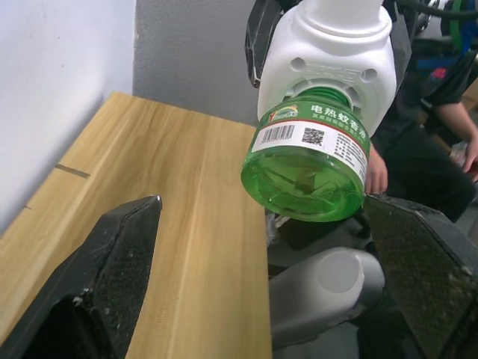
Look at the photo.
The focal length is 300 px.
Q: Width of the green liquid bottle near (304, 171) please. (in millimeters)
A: 38 mm
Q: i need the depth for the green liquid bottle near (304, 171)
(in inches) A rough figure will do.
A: 4 in
